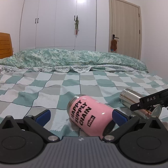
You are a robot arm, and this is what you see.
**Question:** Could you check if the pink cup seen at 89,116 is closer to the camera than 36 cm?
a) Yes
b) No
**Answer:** a

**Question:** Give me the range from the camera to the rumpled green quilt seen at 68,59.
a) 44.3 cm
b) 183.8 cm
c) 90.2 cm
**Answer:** c

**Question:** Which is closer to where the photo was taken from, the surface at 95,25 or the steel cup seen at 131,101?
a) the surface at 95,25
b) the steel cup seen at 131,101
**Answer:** b

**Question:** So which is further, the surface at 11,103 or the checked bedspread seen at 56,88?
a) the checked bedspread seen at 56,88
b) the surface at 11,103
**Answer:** a

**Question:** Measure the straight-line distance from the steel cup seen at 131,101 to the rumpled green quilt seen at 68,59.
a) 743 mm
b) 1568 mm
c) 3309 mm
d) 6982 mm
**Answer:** a

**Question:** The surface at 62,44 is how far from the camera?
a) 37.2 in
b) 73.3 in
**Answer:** b

